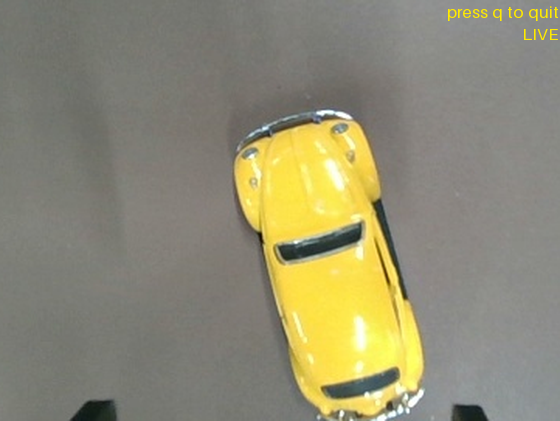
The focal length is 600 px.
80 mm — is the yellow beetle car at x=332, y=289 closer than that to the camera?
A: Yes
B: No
B: No
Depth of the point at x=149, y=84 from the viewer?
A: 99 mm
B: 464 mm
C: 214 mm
C: 214 mm
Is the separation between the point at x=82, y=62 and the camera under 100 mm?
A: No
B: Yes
A: No
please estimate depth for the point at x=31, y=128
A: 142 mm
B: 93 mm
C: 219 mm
C: 219 mm
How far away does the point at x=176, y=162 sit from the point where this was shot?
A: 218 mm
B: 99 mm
A: 218 mm
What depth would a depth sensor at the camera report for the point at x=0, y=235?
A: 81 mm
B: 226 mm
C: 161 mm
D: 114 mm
B: 226 mm
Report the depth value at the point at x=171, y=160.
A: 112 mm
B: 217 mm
B: 217 mm
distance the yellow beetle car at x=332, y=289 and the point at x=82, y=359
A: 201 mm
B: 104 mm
B: 104 mm
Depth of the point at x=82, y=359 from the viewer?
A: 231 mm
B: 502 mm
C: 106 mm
A: 231 mm
